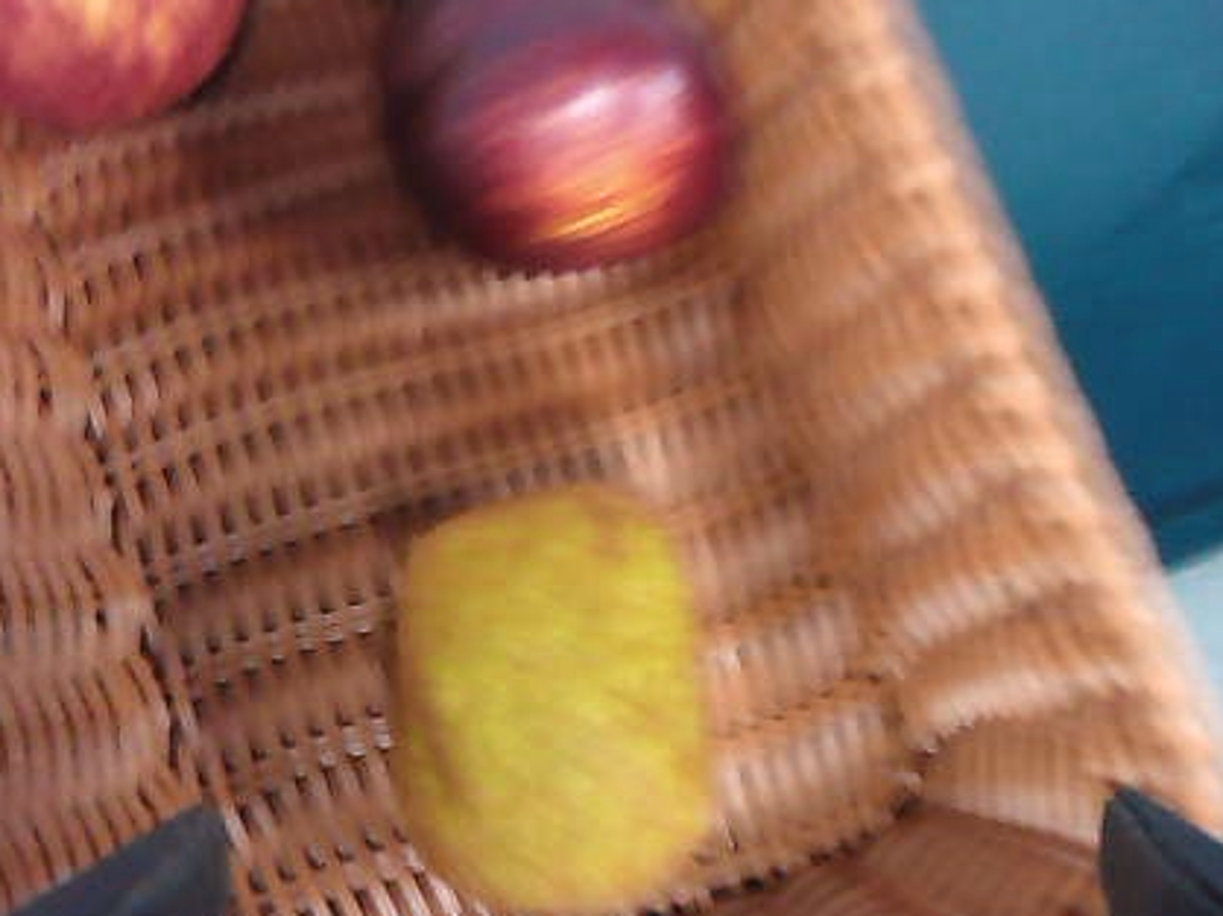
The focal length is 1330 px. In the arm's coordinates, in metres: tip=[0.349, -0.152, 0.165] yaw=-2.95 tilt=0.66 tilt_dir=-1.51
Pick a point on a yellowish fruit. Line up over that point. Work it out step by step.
Yellowish fruit: pixel (554, 697)
Where the gripper would land: (618, 870)
Gap right in the picture ≈ -0.010 m
Gap up in the picture ≈ 0.025 m
Picture right, in the arm's axes = (cos(yaw), sin(yaw)) = (cos(-2.95), sin(-2.95)) = (-0.982, -0.190)
Picture up, in the arm's axes = (-sin(yaw), cos(yaw)) = (0.190, -0.982)
Move = gap right × picture right + gap up × picture up = -0.010 × (-0.982, -0.190) + 0.025 × (0.190, -0.982) = (0.015, -0.023) m
New position = tip + move = (0.349, -0.152) + (0.015, -0.023) = (0.364, -0.175) m
Distance to move = √(0.015² + (-0.023)²) = 0.027 m
Lined up before the move (within 0.02 m)? 0.027 ≥ 0.02, so no
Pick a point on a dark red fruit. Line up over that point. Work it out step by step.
Dark red fruit: pixel (560, 121)
Where the gripper would land: (618, 870)
Gap right in the picture ≈ -0.012 m
Gap up in the picture ≈ 0.123 m
Picture right, in the arm's axes = (cos(yaw), sin(yaw)) = (cos(-2.95), sin(-2.95)) = (-0.982, -0.190)
Picture up, in the arm's axes = (-sin(yaw), cos(yaw)) = (0.190, -0.982)
Move = gap right × picture right + gap up × picture up = -0.012 × (-0.982, -0.190) + 0.123 × (0.190, -0.982) = (0.035, -0.119) m
New position = tip + move = (0.349, -0.152) + (0.035, -0.119) = (0.384, -0.271) m
Distance to move = √(0.035² + (-0.119)²) = 0.124 m
Lined up before the move (within 0.02 m)? 0.124 ≥ 0.02, so no
